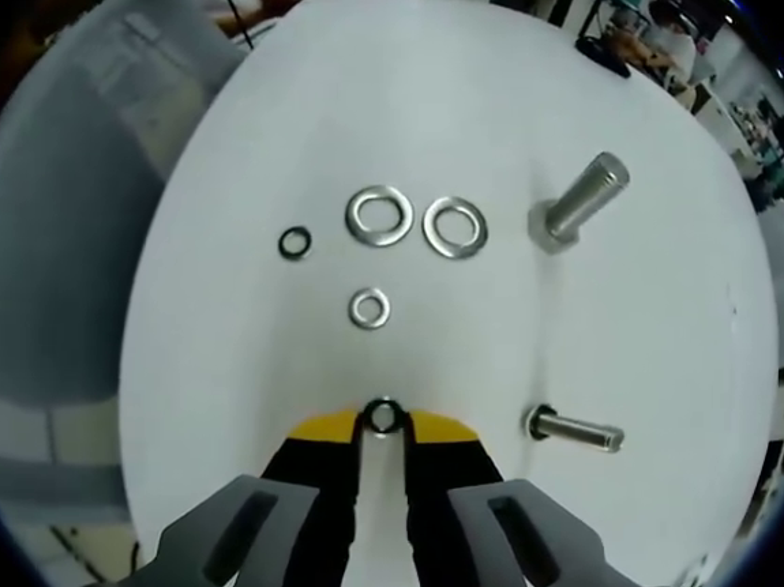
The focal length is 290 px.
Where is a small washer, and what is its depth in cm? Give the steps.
Pixel: (368, 293)
Opposite edges: (349, 308), (389, 308)
Size in the image = 389 - 349 = 40 px
Actual size: about 1.8 cm
Distance = focal length * actual size / size in the image = 290 * 1.8 / 40 = 13.1 cm
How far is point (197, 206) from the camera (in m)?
0.154
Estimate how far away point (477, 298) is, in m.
0.134
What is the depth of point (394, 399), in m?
0.122
